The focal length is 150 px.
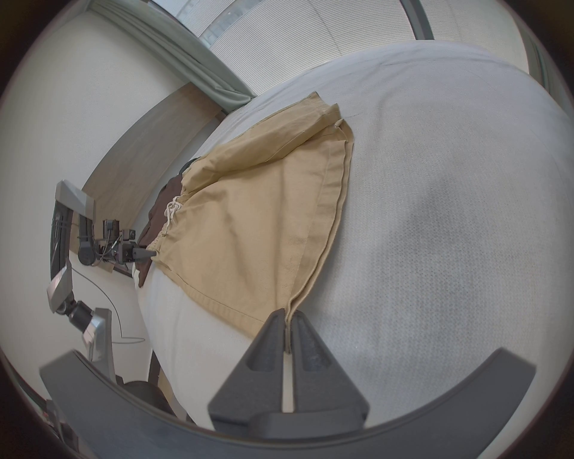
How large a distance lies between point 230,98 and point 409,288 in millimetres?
1439

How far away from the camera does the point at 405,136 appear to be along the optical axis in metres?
0.118

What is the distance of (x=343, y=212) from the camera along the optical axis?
0.396 feet

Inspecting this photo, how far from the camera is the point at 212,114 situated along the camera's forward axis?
101.1 centimetres

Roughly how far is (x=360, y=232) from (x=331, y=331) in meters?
0.070

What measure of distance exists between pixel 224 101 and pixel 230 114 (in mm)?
127

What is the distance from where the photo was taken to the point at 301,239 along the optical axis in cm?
12.5

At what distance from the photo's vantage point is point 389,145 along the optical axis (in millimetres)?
126

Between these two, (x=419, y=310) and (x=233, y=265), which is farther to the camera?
(x=233, y=265)

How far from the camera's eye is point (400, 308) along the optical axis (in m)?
0.069

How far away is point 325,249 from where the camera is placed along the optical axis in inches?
4.32

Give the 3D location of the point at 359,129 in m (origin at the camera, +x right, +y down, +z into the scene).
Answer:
(0.090, -0.123, 0.159)

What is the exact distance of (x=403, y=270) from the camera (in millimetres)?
78

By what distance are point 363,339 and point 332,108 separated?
24.5cm

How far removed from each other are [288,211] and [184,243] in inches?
8.29

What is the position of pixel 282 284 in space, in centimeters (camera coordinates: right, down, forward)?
(-0.3, 4.2, 11.4)

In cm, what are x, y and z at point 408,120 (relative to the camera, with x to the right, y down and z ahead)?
(13.8, -12.4, 12.4)

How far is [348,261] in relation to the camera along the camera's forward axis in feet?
0.332

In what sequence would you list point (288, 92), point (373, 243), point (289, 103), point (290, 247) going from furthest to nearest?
point (288, 92) > point (289, 103) > point (290, 247) > point (373, 243)

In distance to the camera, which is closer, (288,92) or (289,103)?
(289,103)

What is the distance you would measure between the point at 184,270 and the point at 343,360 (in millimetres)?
230

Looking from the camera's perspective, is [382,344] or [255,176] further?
[255,176]

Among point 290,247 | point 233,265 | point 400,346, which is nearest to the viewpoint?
point 400,346
